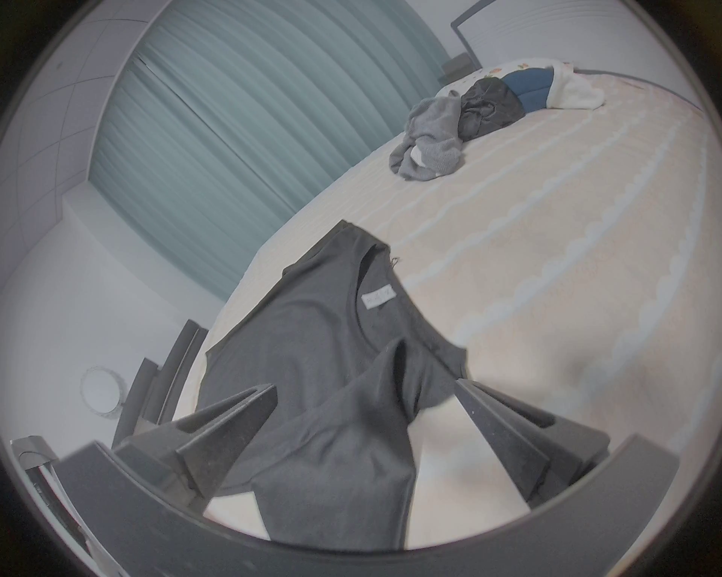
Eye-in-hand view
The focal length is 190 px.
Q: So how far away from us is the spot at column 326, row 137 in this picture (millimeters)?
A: ~1184 mm.
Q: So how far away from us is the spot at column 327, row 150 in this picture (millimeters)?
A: ~1249 mm.
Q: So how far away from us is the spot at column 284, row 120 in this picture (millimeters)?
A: ~1076 mm.
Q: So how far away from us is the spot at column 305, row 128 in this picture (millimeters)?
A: ~1131 mm.
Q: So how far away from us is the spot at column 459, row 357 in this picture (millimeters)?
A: ~121 mm.
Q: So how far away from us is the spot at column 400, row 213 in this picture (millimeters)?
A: ~301 mm.
